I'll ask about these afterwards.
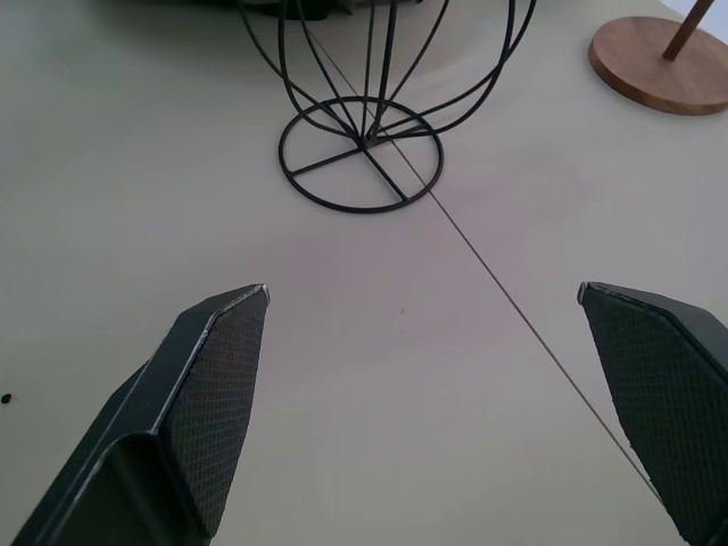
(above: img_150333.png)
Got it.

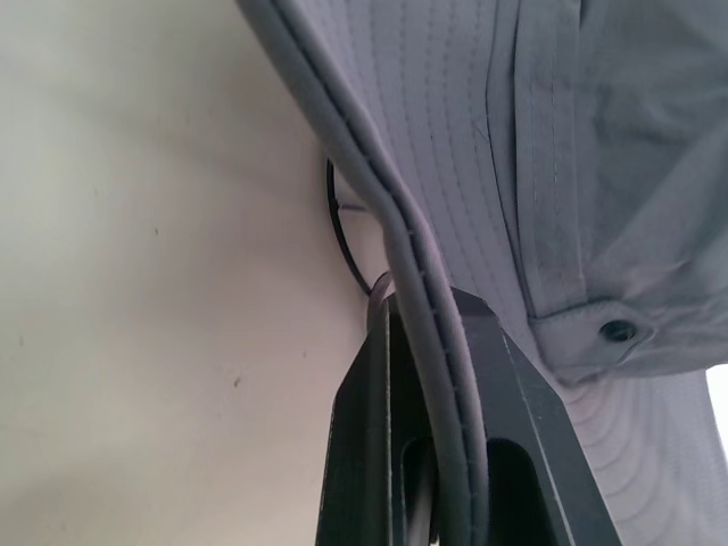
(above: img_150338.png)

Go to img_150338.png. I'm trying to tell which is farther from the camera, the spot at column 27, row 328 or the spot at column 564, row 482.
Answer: spot at column 27, row 328
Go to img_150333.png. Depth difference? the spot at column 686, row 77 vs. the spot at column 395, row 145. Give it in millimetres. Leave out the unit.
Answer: 69
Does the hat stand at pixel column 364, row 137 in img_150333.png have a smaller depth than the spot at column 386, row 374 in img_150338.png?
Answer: no
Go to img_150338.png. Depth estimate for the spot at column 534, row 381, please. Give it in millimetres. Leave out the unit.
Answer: 66
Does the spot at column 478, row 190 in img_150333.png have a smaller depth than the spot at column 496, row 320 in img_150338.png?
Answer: no
